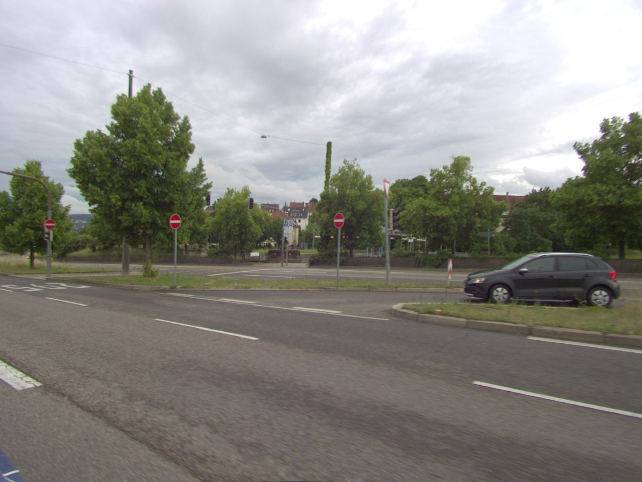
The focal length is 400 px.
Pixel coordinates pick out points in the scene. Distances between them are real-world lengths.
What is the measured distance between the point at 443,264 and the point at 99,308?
83.7 ft

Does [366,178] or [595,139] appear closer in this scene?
[595,139]

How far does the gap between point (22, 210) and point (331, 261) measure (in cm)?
2501

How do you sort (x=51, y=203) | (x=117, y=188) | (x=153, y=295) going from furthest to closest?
(x=51, y=203)
(x=117, y=188)
(x=153, y=295)

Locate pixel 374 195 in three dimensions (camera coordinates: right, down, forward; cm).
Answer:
(464, -392, 3537)

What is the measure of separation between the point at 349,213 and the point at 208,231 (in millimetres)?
18341

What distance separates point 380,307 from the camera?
10.9m

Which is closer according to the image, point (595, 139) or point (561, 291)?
point (561, 291)

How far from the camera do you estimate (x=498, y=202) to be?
105 ft

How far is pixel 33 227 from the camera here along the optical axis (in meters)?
28.9

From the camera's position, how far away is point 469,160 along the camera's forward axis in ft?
103

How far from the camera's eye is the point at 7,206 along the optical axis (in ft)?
95.1

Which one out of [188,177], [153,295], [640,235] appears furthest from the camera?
[640,235]

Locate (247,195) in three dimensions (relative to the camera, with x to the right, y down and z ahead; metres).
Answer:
(-8.52, -5.14, 45.95)

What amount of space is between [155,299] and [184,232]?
8.15m

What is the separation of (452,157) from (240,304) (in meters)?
26.1

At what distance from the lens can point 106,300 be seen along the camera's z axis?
12.3 metres

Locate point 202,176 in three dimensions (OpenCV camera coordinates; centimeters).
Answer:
(-649, -340, 2142)

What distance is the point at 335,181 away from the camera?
3612 centimetres

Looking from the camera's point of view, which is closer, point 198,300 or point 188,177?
point 198,300

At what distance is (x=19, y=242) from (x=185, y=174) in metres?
18.1

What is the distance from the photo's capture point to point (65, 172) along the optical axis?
669 inches

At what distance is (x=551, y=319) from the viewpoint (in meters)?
8.03
